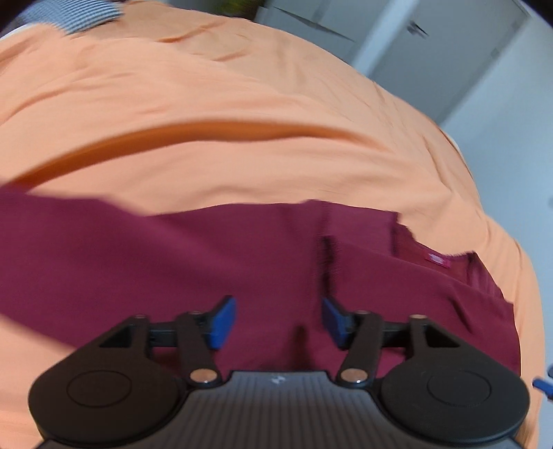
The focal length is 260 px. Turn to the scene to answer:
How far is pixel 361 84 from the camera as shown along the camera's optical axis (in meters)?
0.78

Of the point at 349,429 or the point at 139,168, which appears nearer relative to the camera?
the point at 349,429

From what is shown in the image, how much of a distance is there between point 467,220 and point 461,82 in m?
2.40

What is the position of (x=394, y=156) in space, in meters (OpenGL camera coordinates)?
(0.148, 0.109, -0.296)

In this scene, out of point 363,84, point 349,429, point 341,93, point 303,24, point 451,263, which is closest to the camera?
point 349,429

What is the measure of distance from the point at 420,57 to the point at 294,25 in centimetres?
116.5

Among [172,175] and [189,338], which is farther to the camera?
[172,175]

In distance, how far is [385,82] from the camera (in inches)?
75.90

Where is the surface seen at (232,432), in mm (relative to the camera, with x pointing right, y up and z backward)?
(-10, -39, -42)

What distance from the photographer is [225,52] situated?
0.58 metres

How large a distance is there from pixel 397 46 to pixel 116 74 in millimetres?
2394

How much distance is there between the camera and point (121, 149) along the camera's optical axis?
0.17 m

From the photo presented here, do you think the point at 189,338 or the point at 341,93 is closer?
the point at 189,338

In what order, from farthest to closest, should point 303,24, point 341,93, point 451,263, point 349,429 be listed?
point 303,24, point 341,93, point 451,263, point 349,429

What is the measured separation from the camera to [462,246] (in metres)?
0.27

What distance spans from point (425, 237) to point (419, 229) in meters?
0.01

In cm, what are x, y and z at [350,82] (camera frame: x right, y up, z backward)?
(24.4, 54.8, -74.6)

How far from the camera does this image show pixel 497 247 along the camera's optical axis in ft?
1.04

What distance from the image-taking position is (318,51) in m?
0.83

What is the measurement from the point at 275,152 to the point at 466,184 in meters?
0.81

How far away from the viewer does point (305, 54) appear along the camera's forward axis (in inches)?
29.61

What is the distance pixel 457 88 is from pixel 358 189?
2.54 metres

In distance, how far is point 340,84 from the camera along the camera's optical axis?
0.70m
